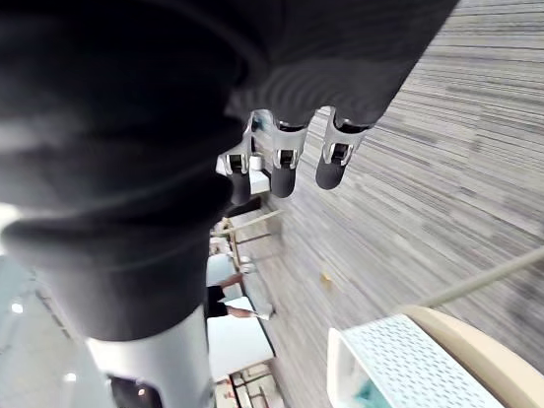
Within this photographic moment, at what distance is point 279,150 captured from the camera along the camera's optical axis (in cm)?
15.4

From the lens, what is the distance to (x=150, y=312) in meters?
0.051

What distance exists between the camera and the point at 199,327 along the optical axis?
60mm

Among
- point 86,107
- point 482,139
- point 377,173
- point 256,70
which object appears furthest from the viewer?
point 377,173

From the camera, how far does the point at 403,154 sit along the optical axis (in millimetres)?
1041

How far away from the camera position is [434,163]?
3.052ft

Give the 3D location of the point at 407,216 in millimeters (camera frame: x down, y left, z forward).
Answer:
(46, -499, 1107)

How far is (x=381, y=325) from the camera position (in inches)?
19.59

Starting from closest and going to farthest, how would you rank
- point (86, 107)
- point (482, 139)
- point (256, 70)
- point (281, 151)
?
point (86, 107), point (256, 70), point (281, 151), point (482, 139)

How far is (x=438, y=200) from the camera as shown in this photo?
955mm

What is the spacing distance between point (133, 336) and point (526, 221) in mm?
926

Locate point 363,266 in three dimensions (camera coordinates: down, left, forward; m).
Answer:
(0.321, -0.465, 1.519)

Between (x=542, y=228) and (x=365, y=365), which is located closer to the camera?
(x=365, y=365)

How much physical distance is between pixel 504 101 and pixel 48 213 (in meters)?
0.905

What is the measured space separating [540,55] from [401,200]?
22.87 inches

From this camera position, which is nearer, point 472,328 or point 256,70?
point 256,70

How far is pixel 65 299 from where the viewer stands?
0.048 metres

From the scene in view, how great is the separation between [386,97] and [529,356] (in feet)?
3.461

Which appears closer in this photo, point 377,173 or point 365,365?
point 365,365

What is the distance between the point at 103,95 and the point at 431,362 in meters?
0.534

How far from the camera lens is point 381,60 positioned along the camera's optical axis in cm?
7.1

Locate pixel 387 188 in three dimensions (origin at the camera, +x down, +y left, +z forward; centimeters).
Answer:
(-5.9, -45.1, 117.2)

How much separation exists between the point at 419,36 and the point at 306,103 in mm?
33
